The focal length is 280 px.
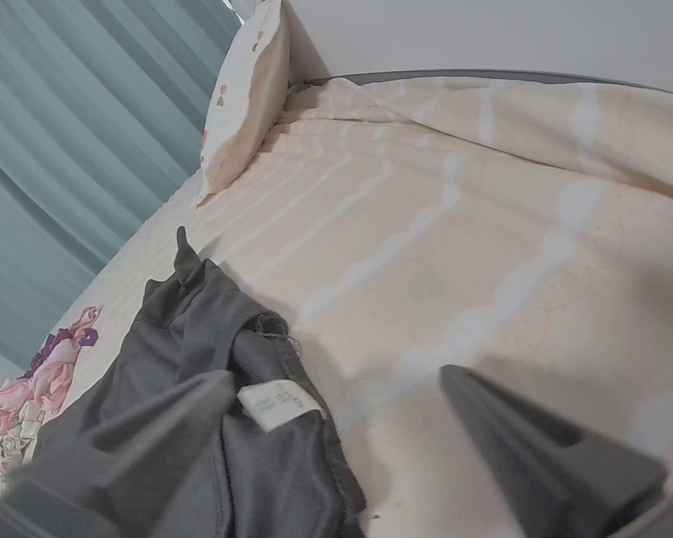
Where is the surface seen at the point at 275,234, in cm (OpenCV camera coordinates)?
(-6.1, -3.4, 27.9)

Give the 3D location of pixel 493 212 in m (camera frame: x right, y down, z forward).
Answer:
(0.085, -0.029, 0.141)

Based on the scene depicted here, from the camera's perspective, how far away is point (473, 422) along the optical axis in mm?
80

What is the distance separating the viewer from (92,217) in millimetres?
1312

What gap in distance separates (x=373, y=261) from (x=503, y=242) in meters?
0.08

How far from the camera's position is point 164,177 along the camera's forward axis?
1345 millimetres

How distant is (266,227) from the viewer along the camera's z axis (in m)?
0.30

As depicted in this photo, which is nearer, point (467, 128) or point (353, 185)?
point (467, 128)

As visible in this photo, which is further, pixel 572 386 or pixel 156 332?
pixel 156 332

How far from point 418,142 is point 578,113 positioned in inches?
5.01

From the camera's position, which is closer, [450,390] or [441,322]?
[450,390]

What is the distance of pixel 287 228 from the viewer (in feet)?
0.89

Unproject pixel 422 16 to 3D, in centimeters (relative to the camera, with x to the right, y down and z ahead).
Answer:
(7.4, -20.3, 17.4)

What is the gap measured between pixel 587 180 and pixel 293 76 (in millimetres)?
788

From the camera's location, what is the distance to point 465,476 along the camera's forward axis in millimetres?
83

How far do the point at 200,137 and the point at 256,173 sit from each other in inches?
44.67

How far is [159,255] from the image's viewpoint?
514 millimetres

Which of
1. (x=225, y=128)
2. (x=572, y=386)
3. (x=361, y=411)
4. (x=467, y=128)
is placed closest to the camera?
(x=572, y=386)

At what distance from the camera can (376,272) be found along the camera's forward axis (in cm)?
17.3

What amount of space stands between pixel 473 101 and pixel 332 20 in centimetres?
26.5

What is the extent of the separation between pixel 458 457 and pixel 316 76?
0.68 m

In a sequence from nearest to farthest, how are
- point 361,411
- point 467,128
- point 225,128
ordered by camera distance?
point 361,411, point 467,128, point 225,128

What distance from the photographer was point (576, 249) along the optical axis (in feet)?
0.32
